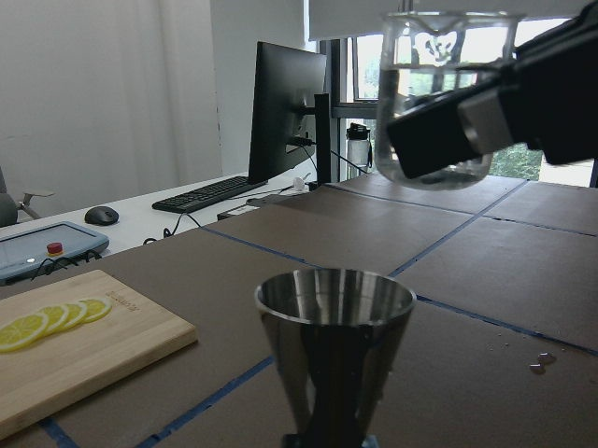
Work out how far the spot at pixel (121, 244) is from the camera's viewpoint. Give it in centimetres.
Approximately 105.3 centimetres.
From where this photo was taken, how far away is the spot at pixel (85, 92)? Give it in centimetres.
About 248.0 centimetres.
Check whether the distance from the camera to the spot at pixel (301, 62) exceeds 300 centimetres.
no
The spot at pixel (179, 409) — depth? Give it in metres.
0.380 metres or so.
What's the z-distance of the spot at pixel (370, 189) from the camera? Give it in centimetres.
110.9 centimetres.
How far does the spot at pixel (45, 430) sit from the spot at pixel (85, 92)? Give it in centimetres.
About 253.2 centimetres.
